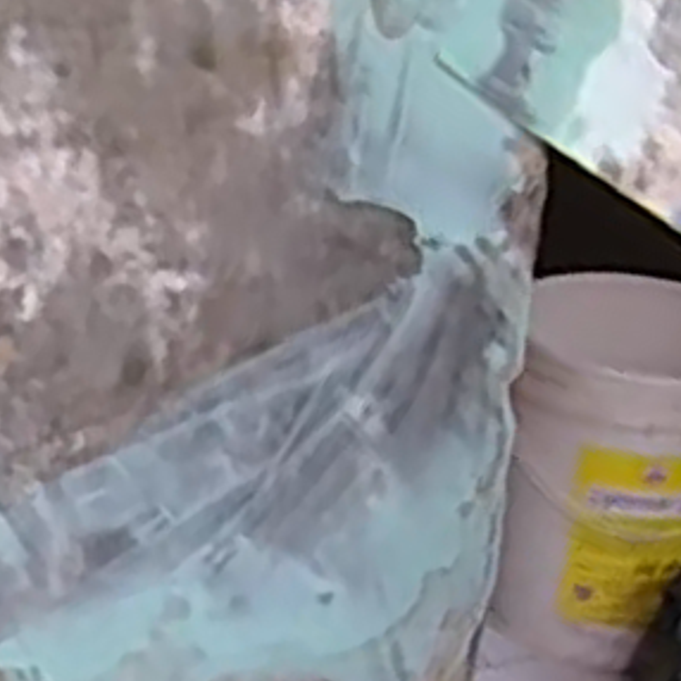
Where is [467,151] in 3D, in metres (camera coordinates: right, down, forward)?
(0.029, -0.043, 0.356)

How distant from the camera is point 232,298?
0.343 metres

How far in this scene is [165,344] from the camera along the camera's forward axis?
34.0cm

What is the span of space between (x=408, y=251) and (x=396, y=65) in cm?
4.4

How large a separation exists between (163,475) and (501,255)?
96mm

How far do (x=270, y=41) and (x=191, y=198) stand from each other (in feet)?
0.120

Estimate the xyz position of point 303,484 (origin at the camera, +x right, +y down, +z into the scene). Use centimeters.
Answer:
(-0.9, 3.5, 37.3)

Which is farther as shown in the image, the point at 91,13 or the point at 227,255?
the point at 227,255

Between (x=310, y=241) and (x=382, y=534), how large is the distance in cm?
8.5

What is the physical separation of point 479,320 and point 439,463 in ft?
0.127

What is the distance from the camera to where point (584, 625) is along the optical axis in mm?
1735

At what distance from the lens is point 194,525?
363 millimetres

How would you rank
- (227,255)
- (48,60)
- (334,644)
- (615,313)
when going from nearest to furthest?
1. (48,60)
2. (227,255)
3. (334,644)
4. (615,313)

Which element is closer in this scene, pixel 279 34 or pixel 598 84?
pixel 279 34

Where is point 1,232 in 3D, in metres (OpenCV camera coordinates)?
(-0.069, -0.022, 0.312)

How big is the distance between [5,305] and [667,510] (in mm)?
1414

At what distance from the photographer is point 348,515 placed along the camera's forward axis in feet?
1.255

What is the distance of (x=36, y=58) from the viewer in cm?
30.2

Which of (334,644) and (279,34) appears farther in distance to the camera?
(334,644)

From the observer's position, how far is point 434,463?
38.8 cm

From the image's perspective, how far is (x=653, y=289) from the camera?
1671mm

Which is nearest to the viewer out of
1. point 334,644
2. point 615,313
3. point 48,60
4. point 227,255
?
point 48,60

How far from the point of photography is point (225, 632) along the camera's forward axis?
37.9 cm
